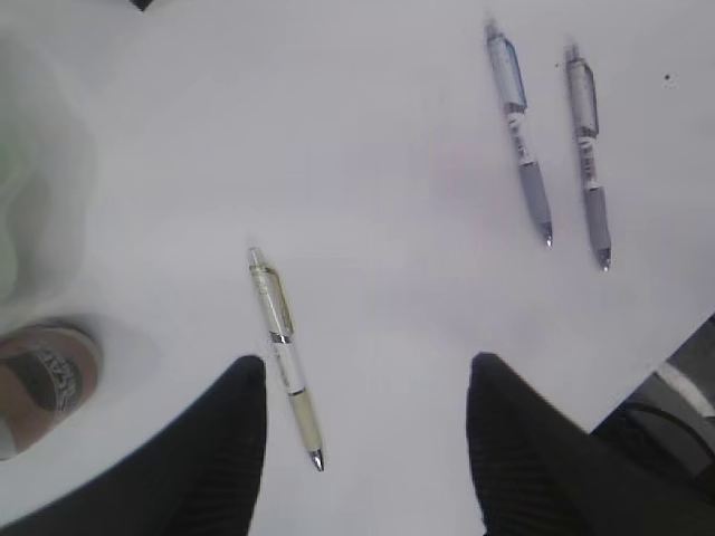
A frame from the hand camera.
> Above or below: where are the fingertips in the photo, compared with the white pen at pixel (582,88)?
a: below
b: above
a: below
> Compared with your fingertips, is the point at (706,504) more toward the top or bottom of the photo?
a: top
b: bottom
b: bottom
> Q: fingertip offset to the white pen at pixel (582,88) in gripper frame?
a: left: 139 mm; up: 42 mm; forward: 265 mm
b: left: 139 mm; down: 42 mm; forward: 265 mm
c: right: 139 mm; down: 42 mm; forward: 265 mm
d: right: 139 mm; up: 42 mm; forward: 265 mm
d: right: 139 mm; up: 42 mm; forward: 265 mm
